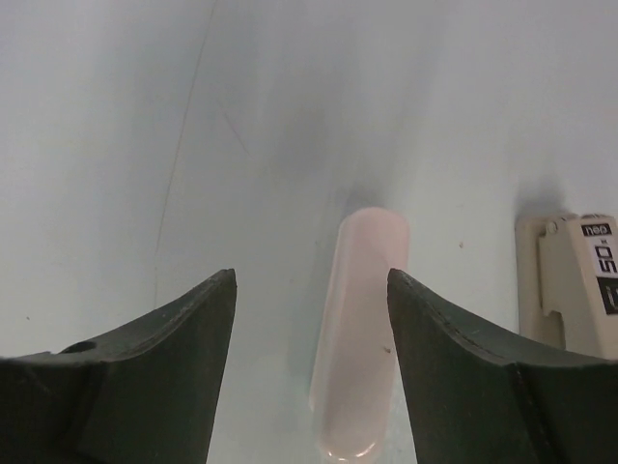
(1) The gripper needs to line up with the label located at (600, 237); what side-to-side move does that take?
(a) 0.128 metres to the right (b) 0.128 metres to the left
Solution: a
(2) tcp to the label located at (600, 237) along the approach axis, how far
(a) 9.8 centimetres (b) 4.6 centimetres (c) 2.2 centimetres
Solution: c
